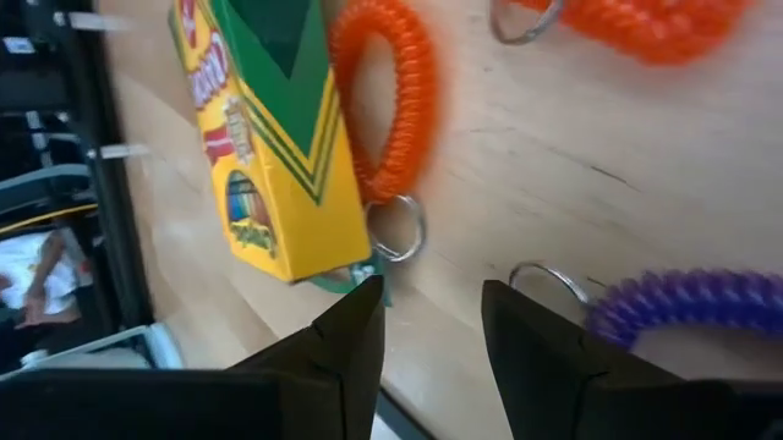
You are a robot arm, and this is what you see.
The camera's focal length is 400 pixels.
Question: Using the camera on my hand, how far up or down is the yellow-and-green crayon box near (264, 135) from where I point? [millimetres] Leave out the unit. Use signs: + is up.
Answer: 41

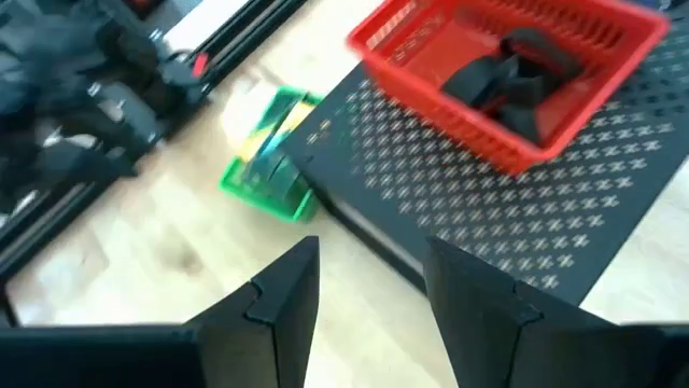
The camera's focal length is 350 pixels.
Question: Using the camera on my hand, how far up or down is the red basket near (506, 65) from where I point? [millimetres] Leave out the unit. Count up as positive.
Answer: 53

